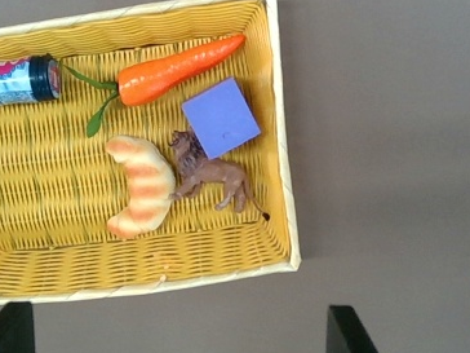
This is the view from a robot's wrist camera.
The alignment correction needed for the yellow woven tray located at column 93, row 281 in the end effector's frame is 12.3 cm left and 14.4 cm down.
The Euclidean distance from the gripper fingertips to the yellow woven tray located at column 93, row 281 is 41.4 cm.
